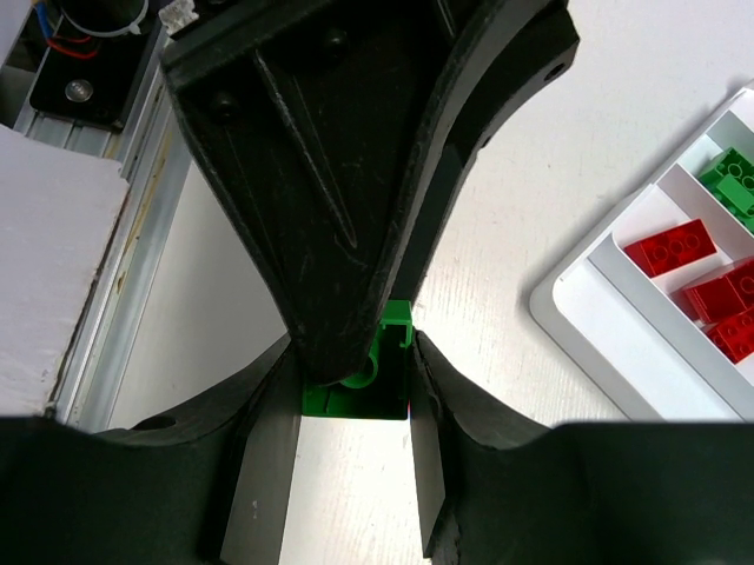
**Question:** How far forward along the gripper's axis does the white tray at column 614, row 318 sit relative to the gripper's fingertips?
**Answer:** Estimated 5.5 in.

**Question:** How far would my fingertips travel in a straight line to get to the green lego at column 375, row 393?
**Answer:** roughly 0.7 in

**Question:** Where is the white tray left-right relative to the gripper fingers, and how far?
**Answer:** Around 7.9 in to the right.

